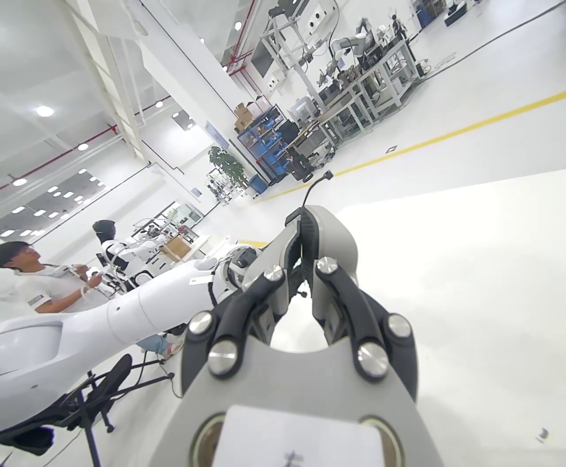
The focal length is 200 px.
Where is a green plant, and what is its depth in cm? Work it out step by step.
Pixel: (223, 159)
Edge pixels: (210, 149), (247, 181)
Apparent span = √((247 - 210)² + (181 - 149)²) = 49 px
True span ≈ 137.7 cm
Depth = focal length · true span / apparent span = 200 · 137.7 / 49 = 562.0 cm
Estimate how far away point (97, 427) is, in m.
2.06
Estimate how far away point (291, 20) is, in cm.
363.7
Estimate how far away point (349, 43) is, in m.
3.05
